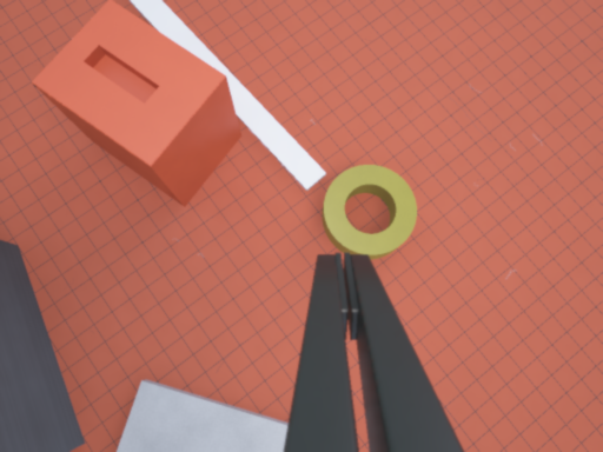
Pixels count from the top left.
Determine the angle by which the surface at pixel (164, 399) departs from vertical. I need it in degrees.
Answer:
90°
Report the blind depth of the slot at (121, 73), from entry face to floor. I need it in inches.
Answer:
0.4 in
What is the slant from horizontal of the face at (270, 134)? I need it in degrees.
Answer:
0°
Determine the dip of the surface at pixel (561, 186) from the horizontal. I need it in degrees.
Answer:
0°
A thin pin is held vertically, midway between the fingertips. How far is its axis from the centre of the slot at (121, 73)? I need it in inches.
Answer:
6.0 in
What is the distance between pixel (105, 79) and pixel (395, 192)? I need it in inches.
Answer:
6.9 in
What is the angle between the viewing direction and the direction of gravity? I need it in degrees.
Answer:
13°
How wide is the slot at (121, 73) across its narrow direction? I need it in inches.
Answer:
0.5 in
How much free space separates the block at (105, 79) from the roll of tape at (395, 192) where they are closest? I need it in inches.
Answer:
2.8 in
